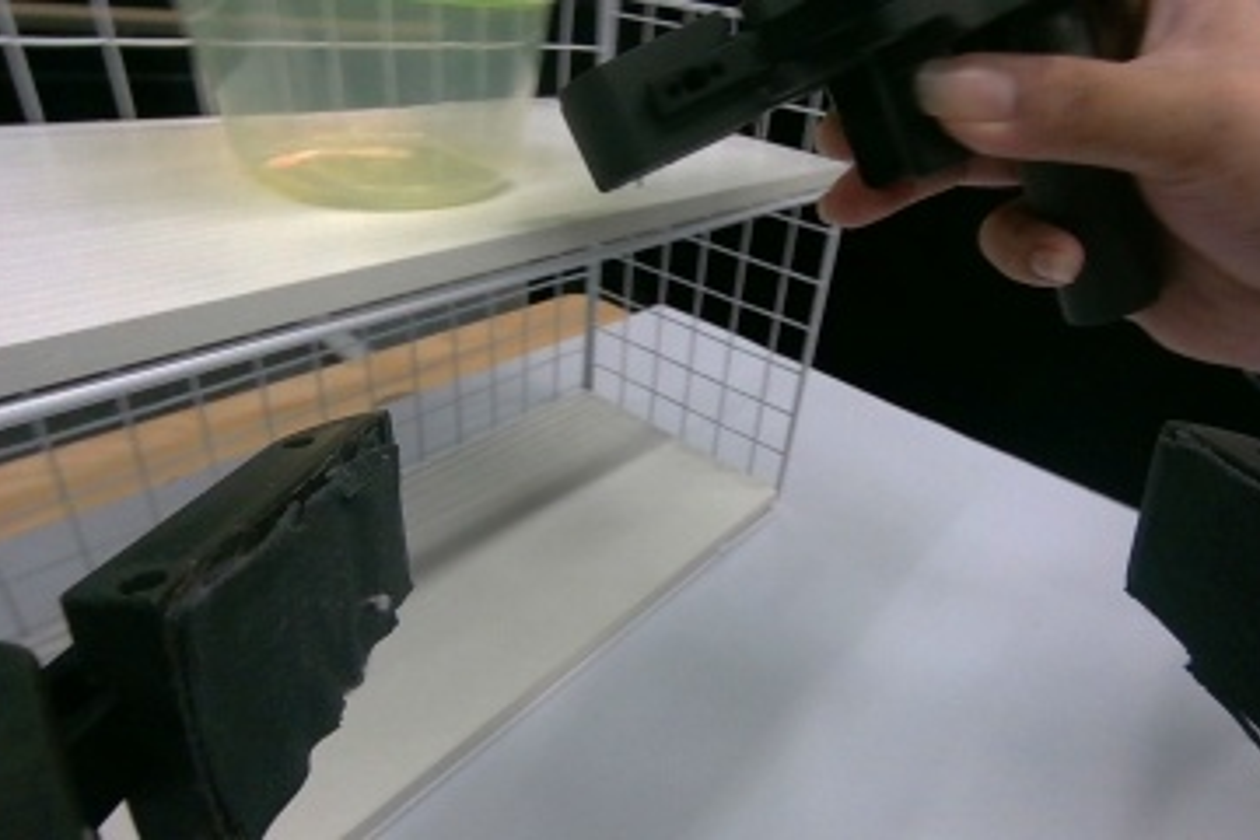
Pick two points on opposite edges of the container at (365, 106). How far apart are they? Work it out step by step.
True span ≈ 8.0 cm
Edges: (211, 105), (526, 105)
Span in the image = 526 - 211 = 315 px
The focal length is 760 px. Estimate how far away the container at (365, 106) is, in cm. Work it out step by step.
Distance from the camera = focal length * true span / span in the image = 760 * 8.0 / 315 = 19.3 cm
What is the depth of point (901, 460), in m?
0.507
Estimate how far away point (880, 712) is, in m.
0.331
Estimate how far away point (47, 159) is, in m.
0.211
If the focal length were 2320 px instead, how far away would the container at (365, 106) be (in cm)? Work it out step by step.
Distance from the camera = focal length * true span / span in the image = 2320 * 8.0 / 315 = 58.9 cm
